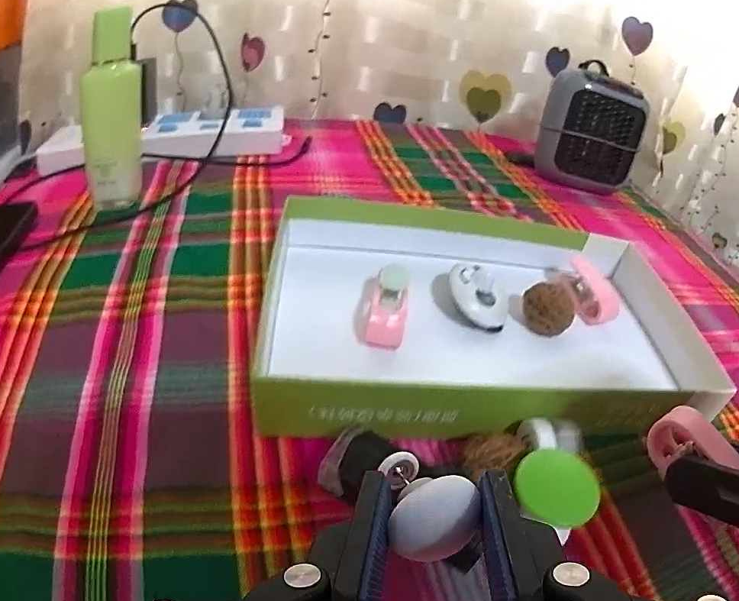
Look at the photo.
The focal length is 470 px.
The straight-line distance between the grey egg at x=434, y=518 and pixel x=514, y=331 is 0.176 metres.
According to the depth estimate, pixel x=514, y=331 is 0.260 metres from the camera.
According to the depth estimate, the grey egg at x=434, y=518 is 0.100 metres from the camera.
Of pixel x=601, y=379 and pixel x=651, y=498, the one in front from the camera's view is pixel x=651, y=498.
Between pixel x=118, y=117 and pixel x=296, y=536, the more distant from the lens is pixel x=118, y=117.
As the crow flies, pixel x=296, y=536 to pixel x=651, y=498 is 0.161 metres.
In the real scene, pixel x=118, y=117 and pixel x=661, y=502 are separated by 0.409 metres, point to point.
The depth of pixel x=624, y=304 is 0.300 metres.
